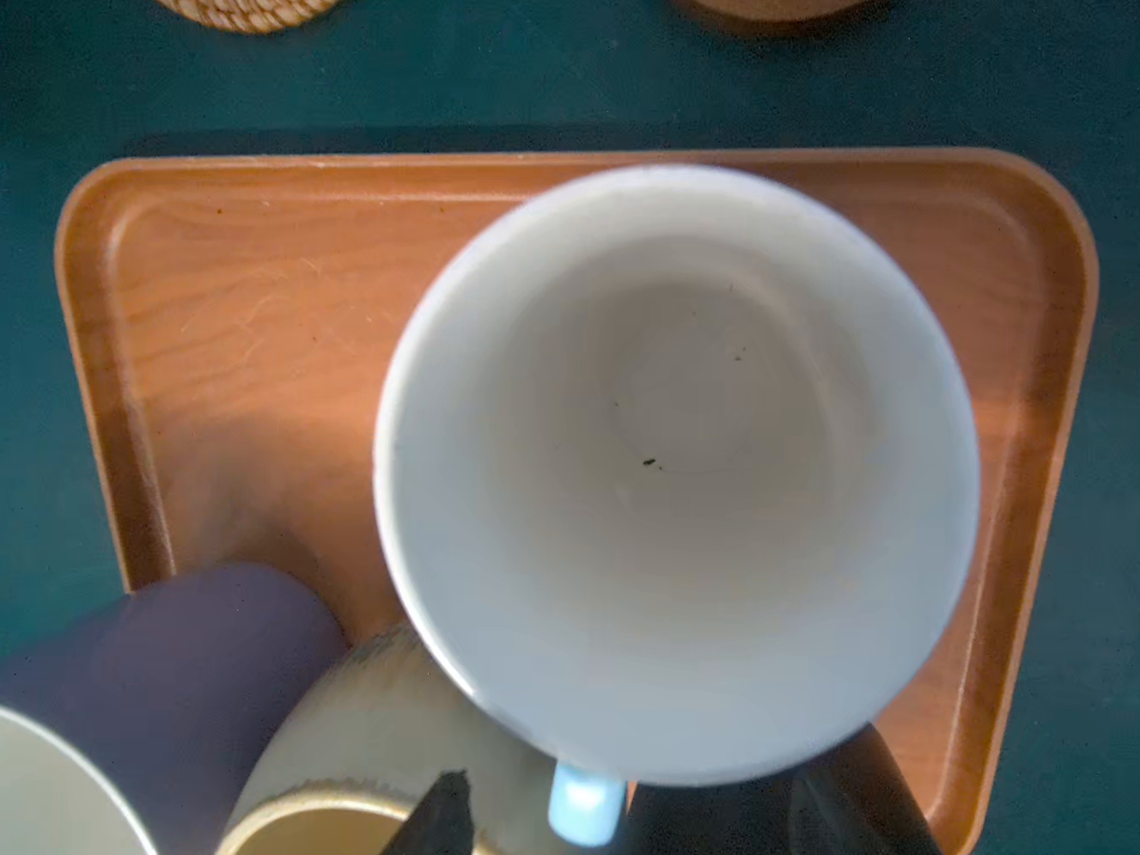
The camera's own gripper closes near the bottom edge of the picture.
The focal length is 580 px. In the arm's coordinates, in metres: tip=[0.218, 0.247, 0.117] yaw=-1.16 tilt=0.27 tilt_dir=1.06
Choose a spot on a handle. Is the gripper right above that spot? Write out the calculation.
Handle: at (582, 813)
Going straight down, the gripper lands at: (666, 550)
Offset right in the image ≈ -0.008 m
Offset up in the image ≈ -0.016 m
Image right, in the arm's axes = (cos(yaw), sin(yaw)) = (cos(-1.16), sin(-1.16)) = (0.399, -0.917)
Image up, in the arm's axes = (-sin(yaw), cos(yaw)) = (0.917, 0.399)
Move = offset right * image right + offset up * image up = -0.008 * (0.399, -0.917) + (-0.016) * (0.917, 0.399) = (-0.018, 0.001) m
Target = tip + move = (0.218, 0.247) + (-0.018, 0.001) = (0.200, 0.248) m
Distance to move = sqrt((-0.018)^2 + 0.001^2) = 0.018 m
Lined up (within 0.02 m)? 0.018 < 0.02, so yes
